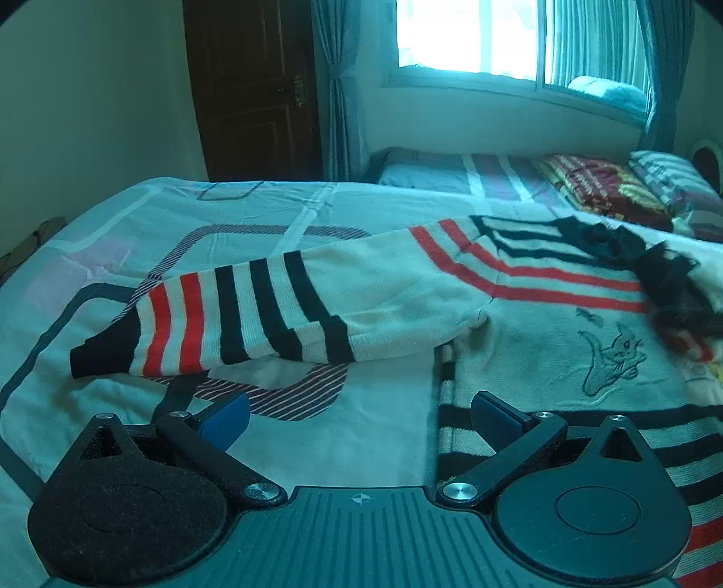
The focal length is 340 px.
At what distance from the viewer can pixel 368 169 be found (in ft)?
5.60

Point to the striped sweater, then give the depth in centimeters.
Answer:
(519, 316), 27.0 centimeters

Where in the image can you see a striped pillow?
(668, 180)

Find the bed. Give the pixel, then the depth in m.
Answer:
(280, 212), 0.448 m

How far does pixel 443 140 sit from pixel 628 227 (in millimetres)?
1488

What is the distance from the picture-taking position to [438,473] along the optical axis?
17.9 centimetres

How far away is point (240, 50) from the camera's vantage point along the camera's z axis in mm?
1439

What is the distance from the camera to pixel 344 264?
1.110ft

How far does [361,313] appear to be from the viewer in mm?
275

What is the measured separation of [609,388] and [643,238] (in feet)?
1.14

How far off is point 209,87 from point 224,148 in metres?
0.44

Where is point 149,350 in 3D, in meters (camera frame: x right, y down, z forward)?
(-0.185, 0.033, 0.256)

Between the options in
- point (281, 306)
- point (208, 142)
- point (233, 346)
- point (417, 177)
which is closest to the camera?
point (233, 346)

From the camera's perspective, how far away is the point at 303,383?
9.43 inches

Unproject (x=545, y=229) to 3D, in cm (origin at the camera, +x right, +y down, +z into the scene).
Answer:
(24.4, -10.8, 38.6)

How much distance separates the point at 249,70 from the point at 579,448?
7.090 ft

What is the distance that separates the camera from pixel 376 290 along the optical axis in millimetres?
302

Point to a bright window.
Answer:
(470, 35)

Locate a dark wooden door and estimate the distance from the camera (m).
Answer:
(253,86), 1.588 m

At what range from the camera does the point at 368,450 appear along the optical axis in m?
0.20

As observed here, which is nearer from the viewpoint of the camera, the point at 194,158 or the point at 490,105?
the point at 490,105

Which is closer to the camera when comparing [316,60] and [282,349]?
[282,349]
